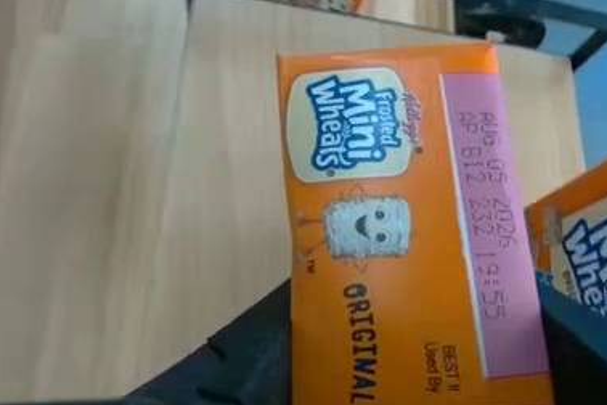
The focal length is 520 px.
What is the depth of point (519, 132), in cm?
25.4
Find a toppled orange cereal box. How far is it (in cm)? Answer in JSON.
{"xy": [423, 364], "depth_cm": 7.8}
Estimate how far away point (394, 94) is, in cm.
9.3
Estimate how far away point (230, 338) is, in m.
0.075
